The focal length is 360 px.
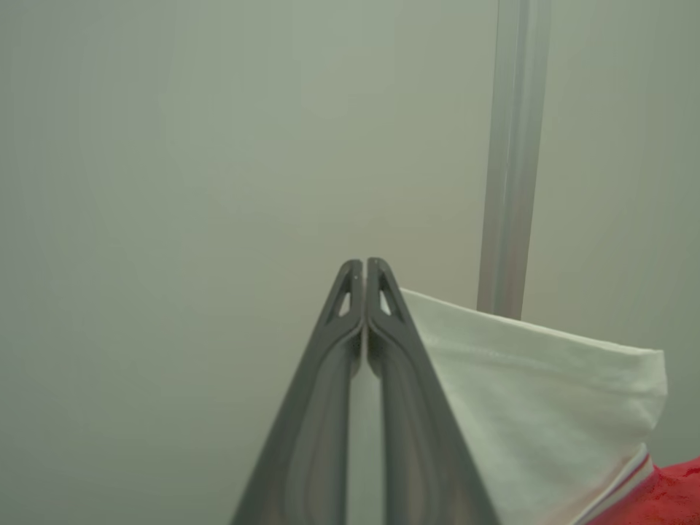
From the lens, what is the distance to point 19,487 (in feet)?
1.538

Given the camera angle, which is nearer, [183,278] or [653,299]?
[183,278]

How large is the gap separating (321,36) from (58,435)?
60.8 cm

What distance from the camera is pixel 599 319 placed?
55.3 centimetres

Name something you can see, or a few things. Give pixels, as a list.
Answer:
- white panel (538,408)

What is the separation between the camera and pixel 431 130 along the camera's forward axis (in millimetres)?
443

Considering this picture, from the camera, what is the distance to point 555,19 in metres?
0.440

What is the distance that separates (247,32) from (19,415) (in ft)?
1.833

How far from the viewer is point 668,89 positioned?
1.591 ft

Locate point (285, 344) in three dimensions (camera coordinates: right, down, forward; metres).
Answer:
(-0.087, 0.110, 0.480)

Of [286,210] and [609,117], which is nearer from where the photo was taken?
[286,210]

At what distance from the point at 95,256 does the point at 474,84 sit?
506mm

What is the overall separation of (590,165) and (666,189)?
0.141m

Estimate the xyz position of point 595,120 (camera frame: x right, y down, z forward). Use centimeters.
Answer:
(33.6, -19.5, 47.7)

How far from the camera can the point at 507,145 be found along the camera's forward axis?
1.530ft

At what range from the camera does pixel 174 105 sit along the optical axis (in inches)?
15.25

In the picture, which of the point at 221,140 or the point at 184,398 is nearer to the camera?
the point at 221,140

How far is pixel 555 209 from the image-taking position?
499 millimetres
